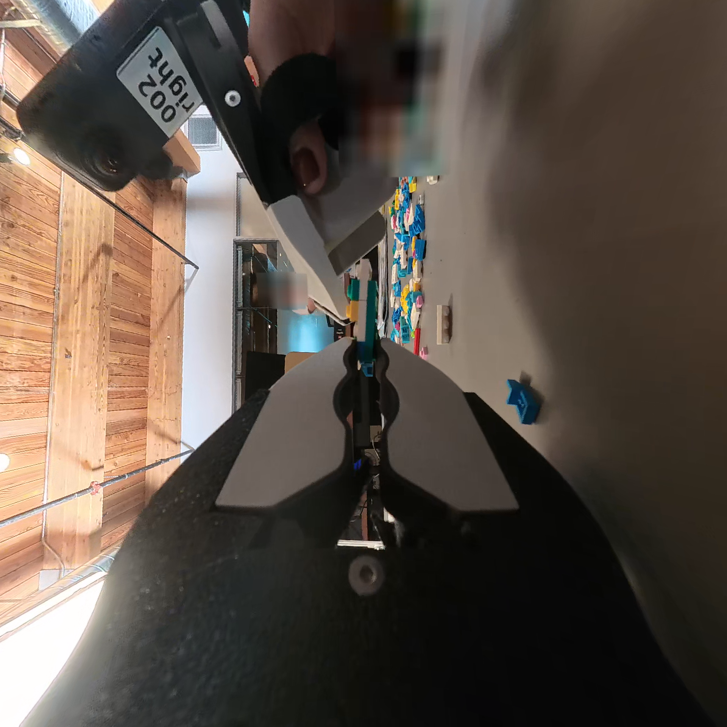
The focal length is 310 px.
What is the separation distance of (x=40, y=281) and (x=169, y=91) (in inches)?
143.73

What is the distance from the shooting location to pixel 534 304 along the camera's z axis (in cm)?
9.9

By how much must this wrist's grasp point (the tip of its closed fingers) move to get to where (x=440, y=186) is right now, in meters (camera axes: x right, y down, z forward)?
(0.052, -0.110, 0.061)

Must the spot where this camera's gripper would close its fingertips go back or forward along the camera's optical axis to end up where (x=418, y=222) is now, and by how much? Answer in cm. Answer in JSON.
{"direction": "forward", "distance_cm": 11.4}

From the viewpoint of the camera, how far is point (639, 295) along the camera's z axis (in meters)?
0.06

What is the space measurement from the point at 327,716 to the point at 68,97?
226 mm

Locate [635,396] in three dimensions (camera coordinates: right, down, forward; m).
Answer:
(0.057, 0.007, 0.064)

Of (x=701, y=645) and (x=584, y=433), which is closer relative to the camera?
(x=701, y=645)

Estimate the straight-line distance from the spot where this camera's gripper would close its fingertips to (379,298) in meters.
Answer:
0.55

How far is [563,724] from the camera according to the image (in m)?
0.04

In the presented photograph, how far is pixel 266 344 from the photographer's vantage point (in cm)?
421.6

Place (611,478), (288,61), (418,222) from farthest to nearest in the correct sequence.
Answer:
(418,222) > (288,61) > (611,478)

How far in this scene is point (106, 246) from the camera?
2833 millimetres

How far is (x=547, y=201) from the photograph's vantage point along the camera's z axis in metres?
0.09

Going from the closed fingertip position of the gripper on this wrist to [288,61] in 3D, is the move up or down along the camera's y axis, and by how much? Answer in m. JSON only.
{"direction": "up", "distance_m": 0.102}

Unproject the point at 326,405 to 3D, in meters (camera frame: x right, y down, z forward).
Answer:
(-0.011, 0.012, 0.090)

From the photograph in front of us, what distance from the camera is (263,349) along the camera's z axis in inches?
165.26

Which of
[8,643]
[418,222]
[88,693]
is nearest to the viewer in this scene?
[88,693]

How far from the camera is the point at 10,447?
2.33m

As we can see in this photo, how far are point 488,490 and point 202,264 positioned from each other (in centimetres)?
480.4

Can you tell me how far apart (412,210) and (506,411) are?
0.745 ft

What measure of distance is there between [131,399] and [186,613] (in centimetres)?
448.2

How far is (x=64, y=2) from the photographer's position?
6.378 feet

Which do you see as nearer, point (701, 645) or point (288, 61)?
point (701, 645)

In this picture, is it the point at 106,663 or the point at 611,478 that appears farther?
the point at 611,478

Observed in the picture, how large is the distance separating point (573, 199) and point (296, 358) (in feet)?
6.00

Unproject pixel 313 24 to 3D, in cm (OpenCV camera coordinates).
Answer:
(-2.0, -13.4, 12.0)
